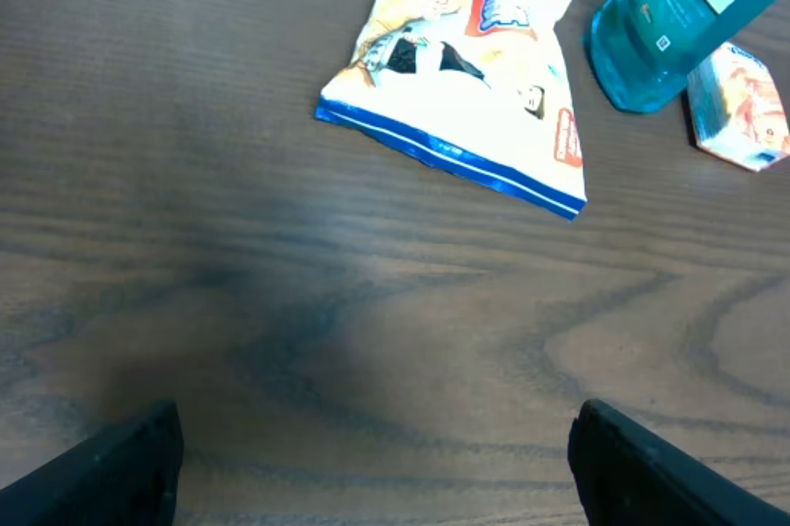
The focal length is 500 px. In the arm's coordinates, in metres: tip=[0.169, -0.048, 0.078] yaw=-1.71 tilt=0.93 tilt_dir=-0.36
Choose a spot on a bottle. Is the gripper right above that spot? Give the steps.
Bottle: pixel (668, 17)
Going straight down, the gripper lands at: (295, 453)
Error right in the picture ≈ 0.172 m
Error up in the picture ≈ 0.213 m
Picture right, in the arm's axes = (cos(yaw), sin(yaw)) = (cos(-1.71), sin(-1.71)) = (-0.139, -0.990)
Picture up, in the arm's axes = (-sin(yaw), cos(yaw)) = (0.990, -0.139)
Move = error right · picture right + error up · picture up = 0.172 · (-0.139, -0.990) + 0.213 · (0.990, -0.139) = (0.187, -0.200) m
New position = tip + move = (0.169, -0.048) + (0.187, -0.200) = (0.356, -0.248) m
Distance to move = √(0.187² + (-0.200)²) = 0.274 m
Lined up (within 0.02 m)? 0.274 ≥ 0.02, so no
